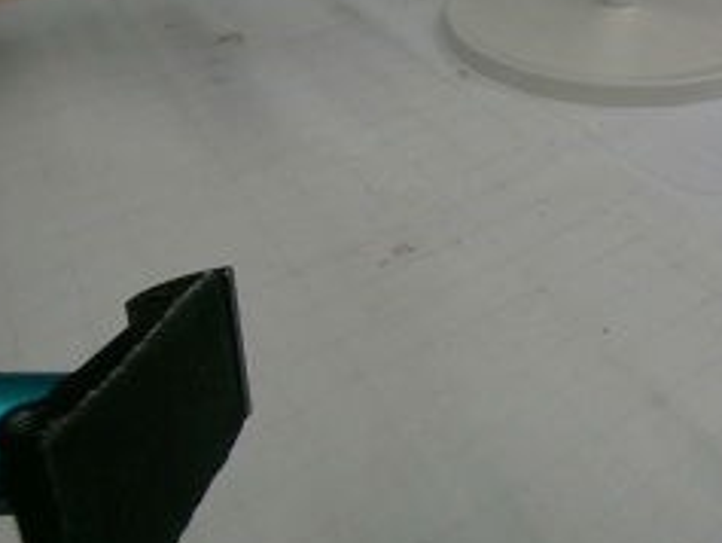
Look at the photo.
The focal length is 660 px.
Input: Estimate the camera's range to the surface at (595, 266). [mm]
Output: The depth is 228 mm.
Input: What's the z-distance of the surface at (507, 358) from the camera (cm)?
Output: Its depth is about 20.5 cm.
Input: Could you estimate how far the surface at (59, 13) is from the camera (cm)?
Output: That's 50.6 cm.
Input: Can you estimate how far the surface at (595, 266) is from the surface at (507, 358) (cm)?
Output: I get 5.3 cm.
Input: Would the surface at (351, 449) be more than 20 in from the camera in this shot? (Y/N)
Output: N
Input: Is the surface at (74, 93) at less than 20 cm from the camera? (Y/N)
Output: N
